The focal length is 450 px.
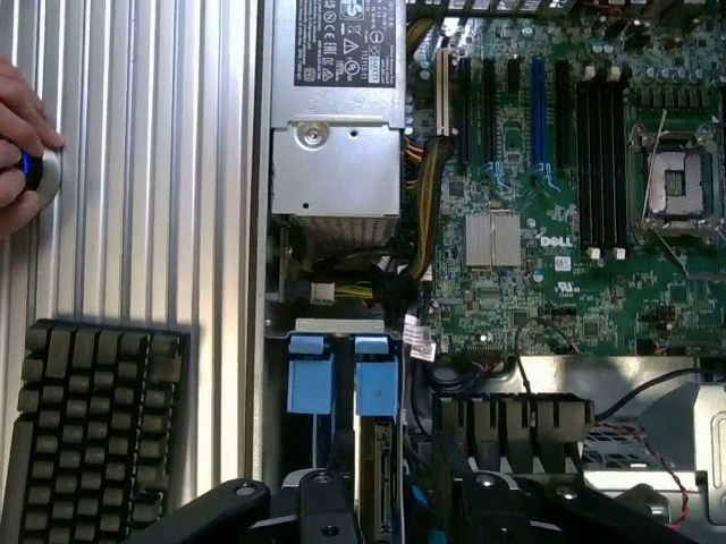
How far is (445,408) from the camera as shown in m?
0.287

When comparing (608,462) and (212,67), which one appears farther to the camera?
(212,67)

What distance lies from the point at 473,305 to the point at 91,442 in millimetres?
323

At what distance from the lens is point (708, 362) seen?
0.369 meters

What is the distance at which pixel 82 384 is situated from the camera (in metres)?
0.347

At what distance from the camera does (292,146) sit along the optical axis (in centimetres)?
21.8

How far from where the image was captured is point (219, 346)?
15.01 inches

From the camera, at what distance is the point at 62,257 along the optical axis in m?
0.387

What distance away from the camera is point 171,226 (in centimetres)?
38.9

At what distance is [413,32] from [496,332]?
23.4 centimetres

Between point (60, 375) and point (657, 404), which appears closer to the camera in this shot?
point (657, 404)

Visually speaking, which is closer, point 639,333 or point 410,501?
point 410,501

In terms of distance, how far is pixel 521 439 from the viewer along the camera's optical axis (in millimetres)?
284

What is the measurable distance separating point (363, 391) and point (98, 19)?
41.7 centimetres

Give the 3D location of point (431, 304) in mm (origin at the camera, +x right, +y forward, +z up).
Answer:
(55, 359, -22)

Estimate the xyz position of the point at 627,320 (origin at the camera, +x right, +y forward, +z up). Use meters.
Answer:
(0.219, 0.365, -0.036)

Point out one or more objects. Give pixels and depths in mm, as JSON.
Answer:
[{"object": "round knob", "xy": [43, 171], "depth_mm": 380}, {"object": "black keyboard", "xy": [98, 431], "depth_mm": 345}, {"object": "disk", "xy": [377, 391], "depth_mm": 222}]

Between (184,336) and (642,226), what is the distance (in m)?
0.390
